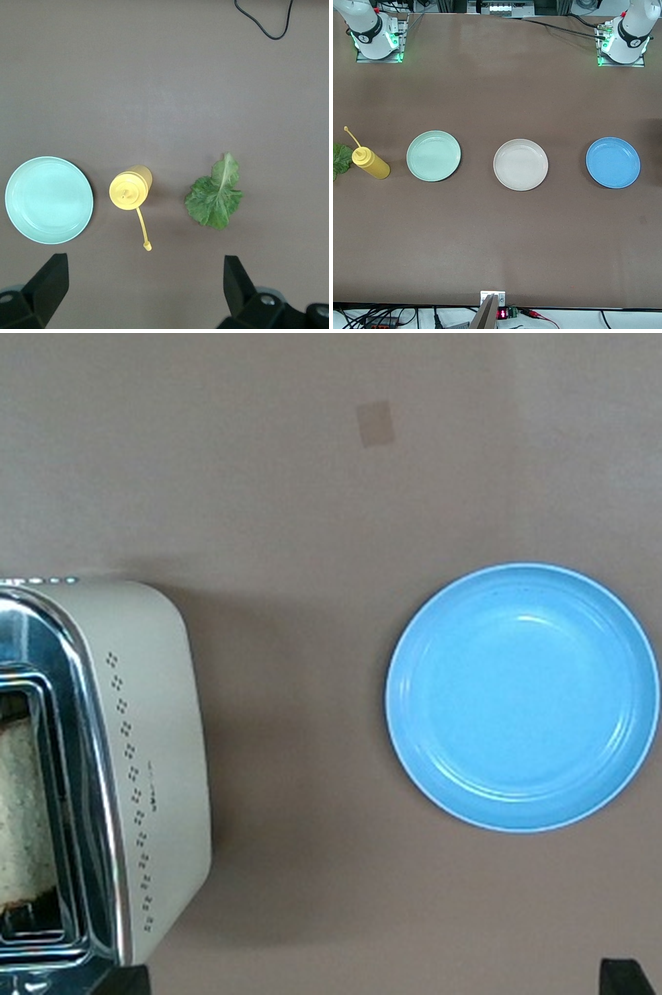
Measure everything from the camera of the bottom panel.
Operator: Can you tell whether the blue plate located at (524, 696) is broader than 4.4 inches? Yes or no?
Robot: yes
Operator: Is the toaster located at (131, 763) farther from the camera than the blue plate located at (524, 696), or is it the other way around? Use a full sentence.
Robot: Of the pair the toaster located at (131, 763) and the blue plate located at (524, 696), the one farther out is the blue plate.
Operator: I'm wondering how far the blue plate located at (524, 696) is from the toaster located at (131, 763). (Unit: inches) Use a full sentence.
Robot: A string stretched from the toaster located at (131, 763) to the blue plate located at (524, 696) would measure 11.0 inches.
